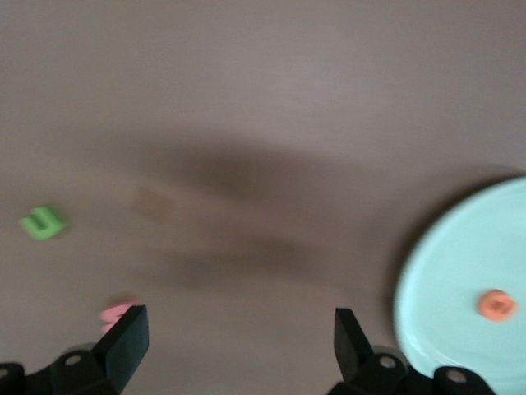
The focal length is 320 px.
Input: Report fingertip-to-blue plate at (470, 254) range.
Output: About 19.5 centimetres
